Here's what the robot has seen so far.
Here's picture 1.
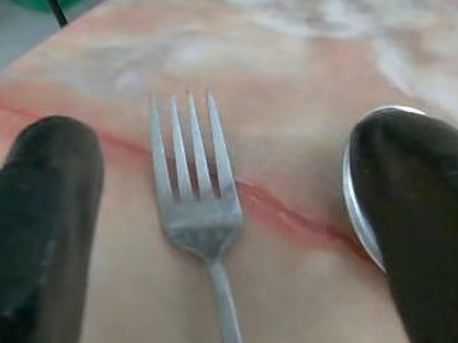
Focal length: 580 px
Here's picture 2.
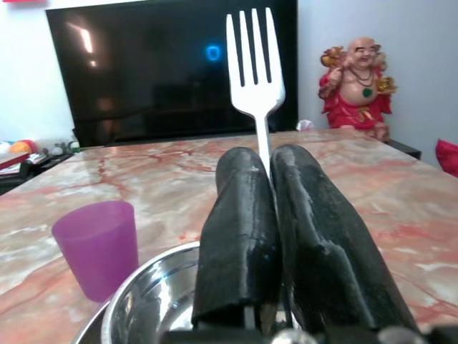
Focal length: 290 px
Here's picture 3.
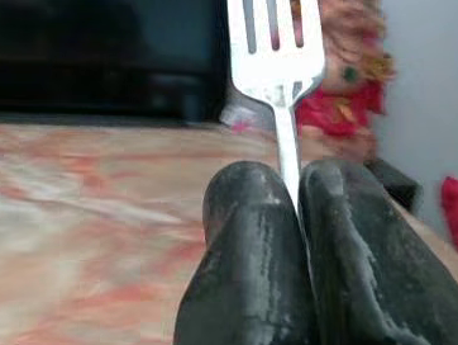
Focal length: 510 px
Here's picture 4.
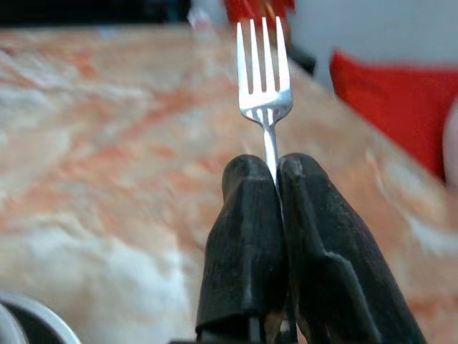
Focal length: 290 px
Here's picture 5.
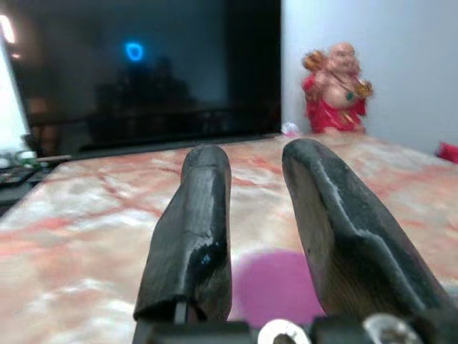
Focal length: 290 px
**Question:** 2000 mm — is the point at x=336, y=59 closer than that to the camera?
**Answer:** yep

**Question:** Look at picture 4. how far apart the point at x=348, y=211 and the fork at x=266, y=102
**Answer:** 66 mm

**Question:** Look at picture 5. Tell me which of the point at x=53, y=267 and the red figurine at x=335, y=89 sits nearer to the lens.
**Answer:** the point at x=53, y=267

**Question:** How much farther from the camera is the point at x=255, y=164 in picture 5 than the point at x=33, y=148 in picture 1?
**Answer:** 592 mm

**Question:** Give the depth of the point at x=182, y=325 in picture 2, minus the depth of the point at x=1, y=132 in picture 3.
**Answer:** -583 mm

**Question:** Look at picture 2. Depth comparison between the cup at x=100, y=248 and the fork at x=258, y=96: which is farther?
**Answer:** the cup

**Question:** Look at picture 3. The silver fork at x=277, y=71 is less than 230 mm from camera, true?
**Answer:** yep

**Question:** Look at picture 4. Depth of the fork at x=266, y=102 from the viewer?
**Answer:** 120 mm

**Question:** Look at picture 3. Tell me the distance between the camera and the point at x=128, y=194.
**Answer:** 586 mm

